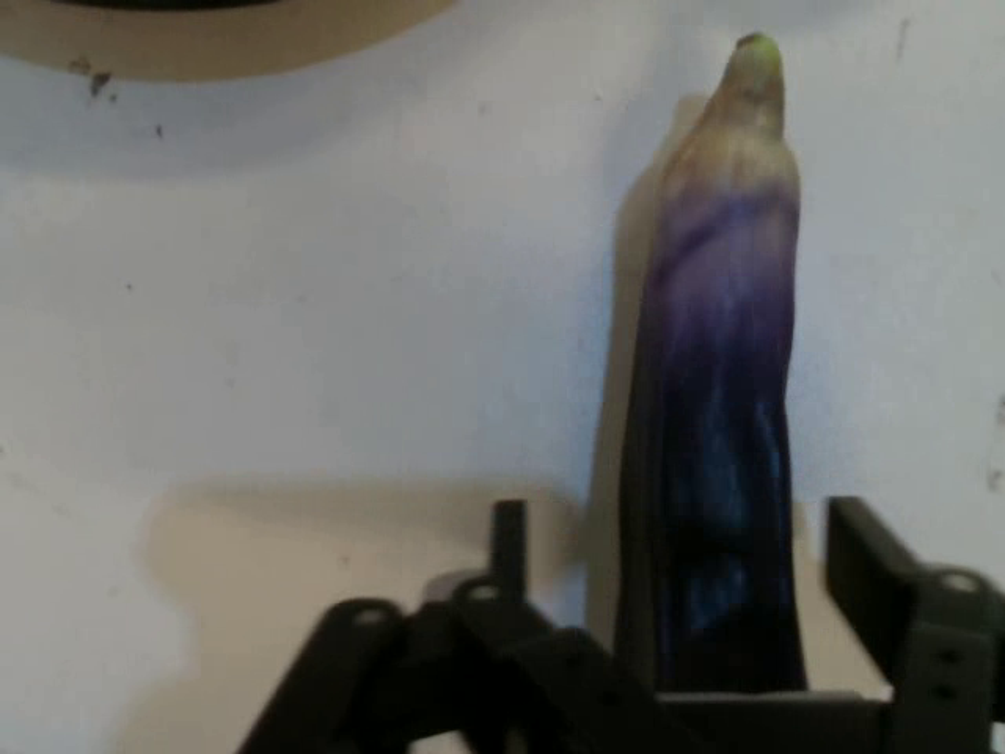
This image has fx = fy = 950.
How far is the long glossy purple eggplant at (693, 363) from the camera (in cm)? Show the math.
True size ≈ 3.0 cm
Edges: (635, 364), (789, 363)
Size in the image = √((789 − 635)² + (364 − 363)²) = 154 px
Depth = focal length × true size ÷ size in the image = 950 × 3.0 ÷ 154 = 18.5 cm
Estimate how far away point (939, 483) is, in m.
0.217
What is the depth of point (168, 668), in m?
0.211
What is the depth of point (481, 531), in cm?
21.4
